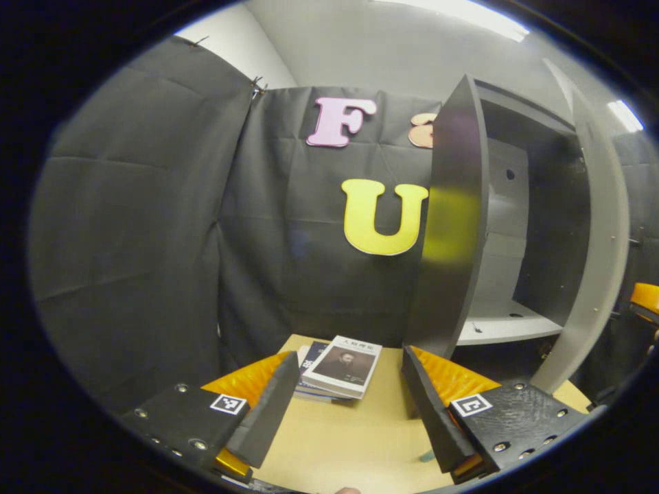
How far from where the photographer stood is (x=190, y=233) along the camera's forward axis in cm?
82.7

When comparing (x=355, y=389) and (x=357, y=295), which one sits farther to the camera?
(x=357, y=295)

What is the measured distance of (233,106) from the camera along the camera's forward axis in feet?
2.88

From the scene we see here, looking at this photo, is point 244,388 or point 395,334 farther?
point 395,334

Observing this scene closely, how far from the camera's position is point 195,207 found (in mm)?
838

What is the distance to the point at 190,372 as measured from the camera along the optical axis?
753 mm

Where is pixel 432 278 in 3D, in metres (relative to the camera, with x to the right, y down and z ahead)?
(0.303, 0.107, 0.591)

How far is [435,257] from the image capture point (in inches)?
23.14

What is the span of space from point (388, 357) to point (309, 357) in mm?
369

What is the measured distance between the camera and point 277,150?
3.245 feet

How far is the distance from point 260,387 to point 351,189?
95.3cm

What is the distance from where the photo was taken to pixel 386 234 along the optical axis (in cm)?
94.9

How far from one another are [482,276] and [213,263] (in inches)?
46.05

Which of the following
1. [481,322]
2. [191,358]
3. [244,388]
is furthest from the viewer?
[191,358]

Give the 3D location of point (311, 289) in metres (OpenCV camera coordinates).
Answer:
(-0.083, 0.220, 0.994)

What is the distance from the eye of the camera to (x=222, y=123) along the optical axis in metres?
0.86

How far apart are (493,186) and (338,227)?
2.220ft

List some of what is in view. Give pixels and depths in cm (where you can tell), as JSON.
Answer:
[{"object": "dark cabinet", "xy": [456, 219], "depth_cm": 45.0}, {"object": "bare white shelf", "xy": [504, 322], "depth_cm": 43.2}, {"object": "wooden table", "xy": [339, 446]}]
